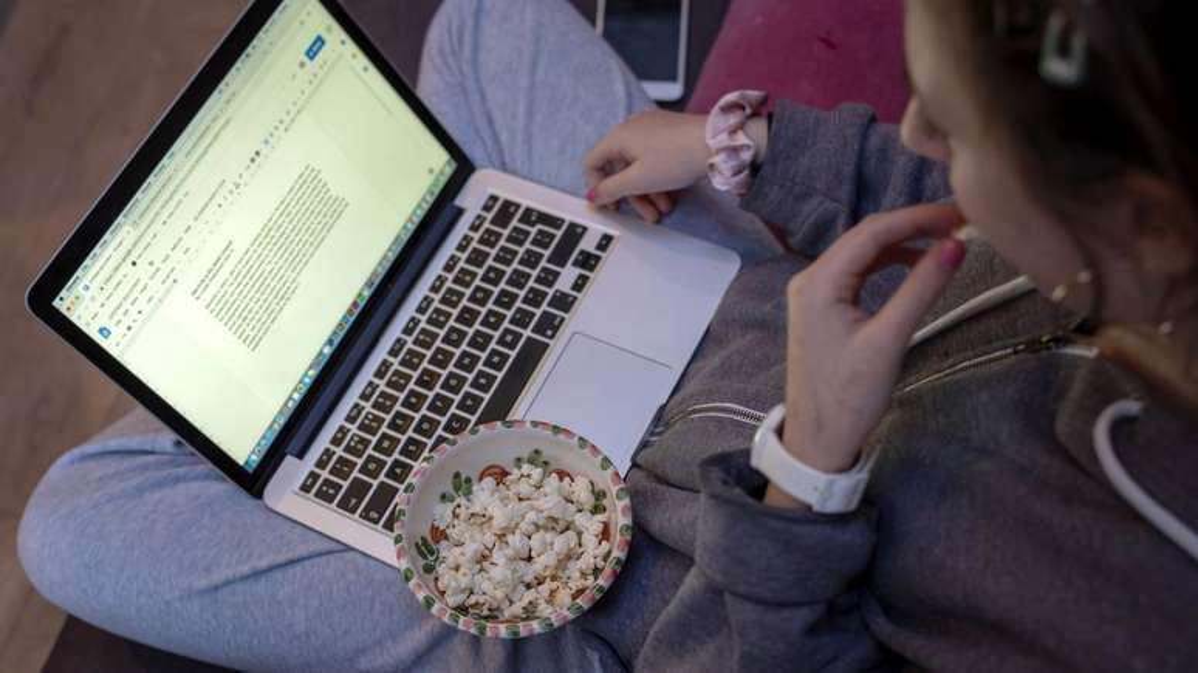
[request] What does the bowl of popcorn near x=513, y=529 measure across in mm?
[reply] 149
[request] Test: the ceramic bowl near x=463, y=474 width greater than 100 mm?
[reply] Yes
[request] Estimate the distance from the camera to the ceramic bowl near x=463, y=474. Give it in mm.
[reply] 926
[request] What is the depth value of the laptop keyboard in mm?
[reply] 1029
